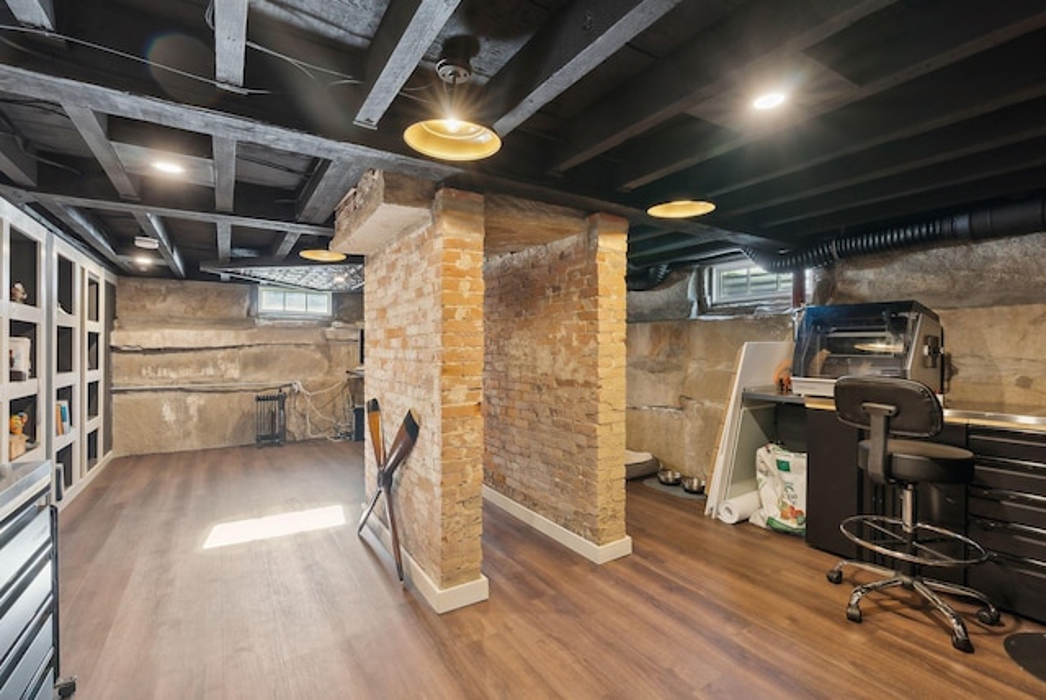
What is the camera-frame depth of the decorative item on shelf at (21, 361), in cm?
341.6
